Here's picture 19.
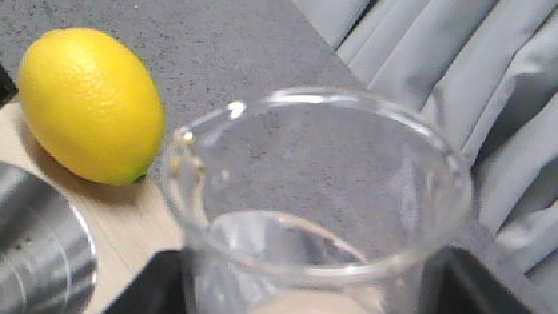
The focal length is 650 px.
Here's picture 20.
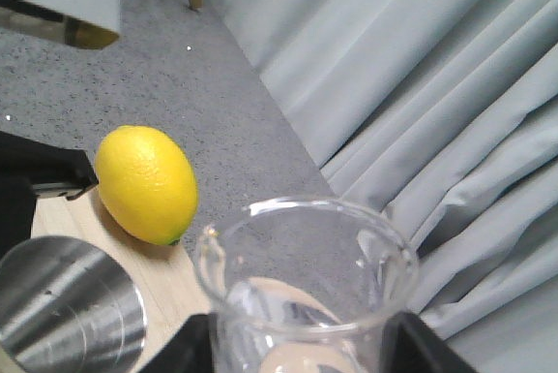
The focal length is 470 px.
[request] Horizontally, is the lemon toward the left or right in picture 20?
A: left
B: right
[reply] A
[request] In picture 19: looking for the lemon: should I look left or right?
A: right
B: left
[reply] B
